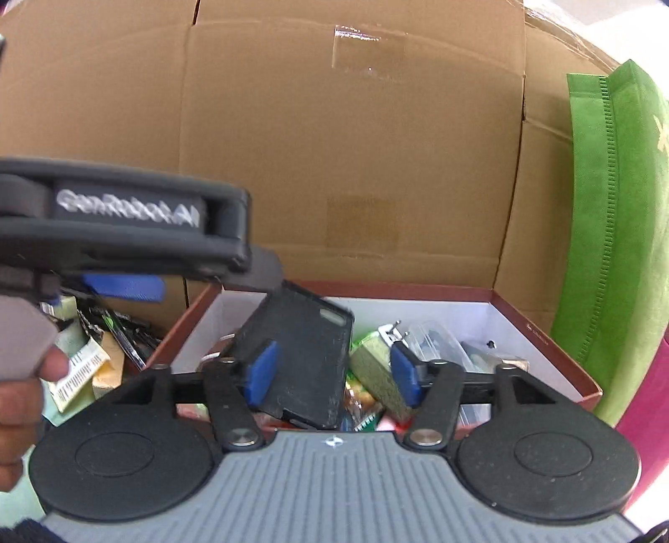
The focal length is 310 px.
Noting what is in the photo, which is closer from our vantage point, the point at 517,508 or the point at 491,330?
the point at 517,508

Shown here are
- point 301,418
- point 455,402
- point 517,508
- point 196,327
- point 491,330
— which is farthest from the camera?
point 491,330

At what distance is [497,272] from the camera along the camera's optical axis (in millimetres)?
310

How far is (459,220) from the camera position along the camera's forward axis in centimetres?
28.5

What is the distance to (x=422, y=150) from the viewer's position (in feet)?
0.838

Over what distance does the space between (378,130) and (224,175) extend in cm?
13.9

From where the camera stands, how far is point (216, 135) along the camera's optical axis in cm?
23.3

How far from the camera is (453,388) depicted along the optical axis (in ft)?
0.260

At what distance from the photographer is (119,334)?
25.8 centimetres

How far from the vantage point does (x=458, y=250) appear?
298 mm

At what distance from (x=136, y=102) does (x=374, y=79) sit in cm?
21.8

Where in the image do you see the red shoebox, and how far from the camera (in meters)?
[541,337], 0.211 meters

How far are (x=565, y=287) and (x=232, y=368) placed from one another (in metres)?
0.310

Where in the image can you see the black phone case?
(299, 359)

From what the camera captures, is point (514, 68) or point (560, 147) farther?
point (560, 147)

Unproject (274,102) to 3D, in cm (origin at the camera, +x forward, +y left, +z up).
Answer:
(22.8, 5.2, 14.7)

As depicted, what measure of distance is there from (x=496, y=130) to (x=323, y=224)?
0.643 feet

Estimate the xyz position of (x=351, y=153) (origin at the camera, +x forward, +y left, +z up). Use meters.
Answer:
(0.252, -0.013, 0.107)

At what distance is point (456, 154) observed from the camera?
259 mm
